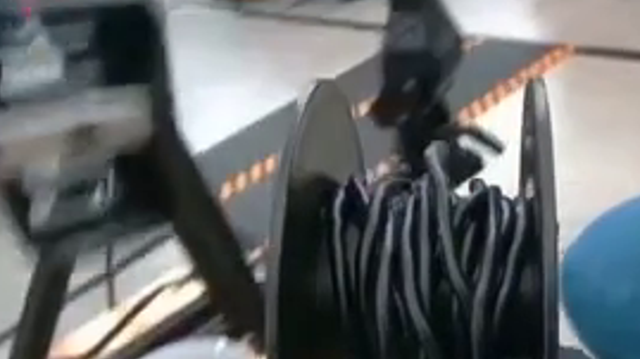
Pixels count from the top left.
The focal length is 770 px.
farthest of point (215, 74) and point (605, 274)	Point (215, 74).
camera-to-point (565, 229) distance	1.91 m.
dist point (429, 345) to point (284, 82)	3.51 m.
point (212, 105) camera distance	3.65 m.
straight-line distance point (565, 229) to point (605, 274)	1.28 m.
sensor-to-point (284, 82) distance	3.60 m.
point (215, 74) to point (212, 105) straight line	0.46 m.
